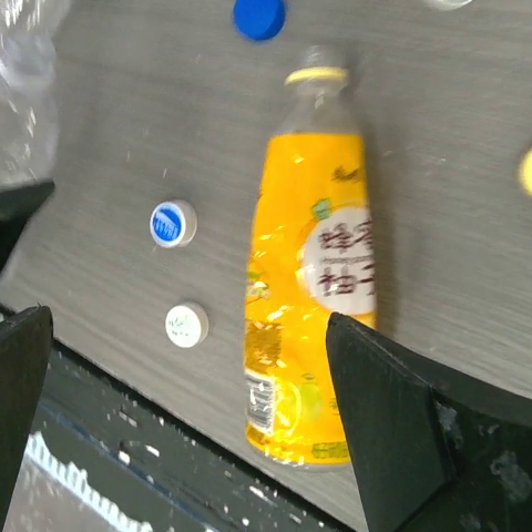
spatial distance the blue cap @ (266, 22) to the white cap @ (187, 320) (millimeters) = 194
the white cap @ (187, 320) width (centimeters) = 3.2
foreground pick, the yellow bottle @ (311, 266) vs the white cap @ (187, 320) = yellow bottle
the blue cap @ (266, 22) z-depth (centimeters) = 27.5
